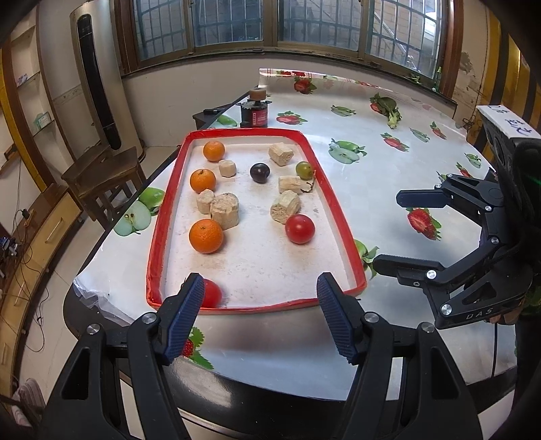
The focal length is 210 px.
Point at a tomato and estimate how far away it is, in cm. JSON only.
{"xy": [299, 226], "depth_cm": 21.2}
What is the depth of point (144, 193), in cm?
26.6
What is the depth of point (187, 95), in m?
1.42
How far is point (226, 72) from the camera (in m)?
1.23
